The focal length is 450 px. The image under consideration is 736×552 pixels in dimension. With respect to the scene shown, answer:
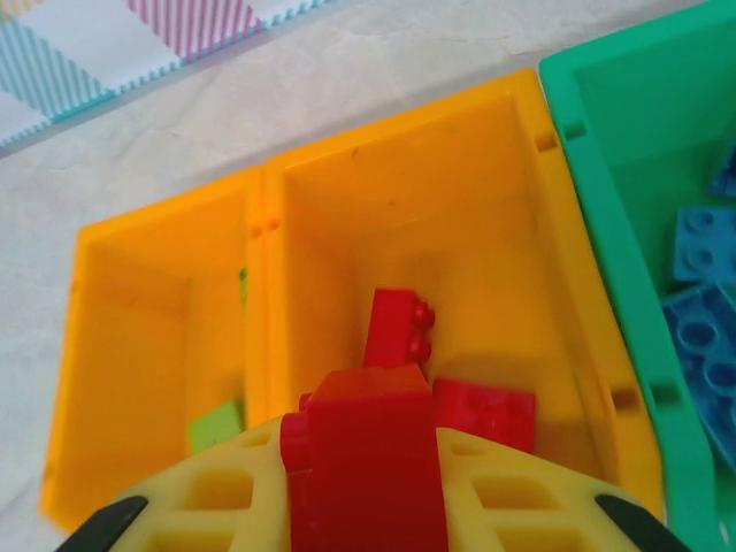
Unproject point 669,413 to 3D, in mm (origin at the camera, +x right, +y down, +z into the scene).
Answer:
(82, 36, 120)

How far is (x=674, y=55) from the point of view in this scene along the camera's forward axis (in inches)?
6.19

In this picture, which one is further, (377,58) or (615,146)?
(377,58)

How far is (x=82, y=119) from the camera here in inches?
17.01

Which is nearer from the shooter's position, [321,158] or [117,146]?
[321,158]

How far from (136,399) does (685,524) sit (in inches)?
9.67

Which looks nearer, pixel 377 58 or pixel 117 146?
pixel 377 58

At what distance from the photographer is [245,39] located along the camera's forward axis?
0.38 meters

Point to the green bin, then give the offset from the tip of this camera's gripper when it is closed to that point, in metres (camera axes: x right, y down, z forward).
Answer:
(644,116), offset (0.115, -0.101, 0.091)

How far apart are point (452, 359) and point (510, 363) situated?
0.089 feet

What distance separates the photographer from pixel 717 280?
17.3 cm

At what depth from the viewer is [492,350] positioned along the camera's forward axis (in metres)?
0.22

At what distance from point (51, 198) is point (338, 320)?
34.1 centimetres

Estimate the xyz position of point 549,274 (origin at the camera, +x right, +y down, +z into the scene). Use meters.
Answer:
(0.084, -0.002, 0.204)

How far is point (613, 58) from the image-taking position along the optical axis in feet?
0.52

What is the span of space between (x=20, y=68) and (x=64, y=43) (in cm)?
6.0

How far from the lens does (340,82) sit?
1.016 ft

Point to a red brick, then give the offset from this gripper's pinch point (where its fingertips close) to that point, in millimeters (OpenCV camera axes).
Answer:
(368, 444), offset (-1, -14, -35)

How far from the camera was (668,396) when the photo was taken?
4.76 inches
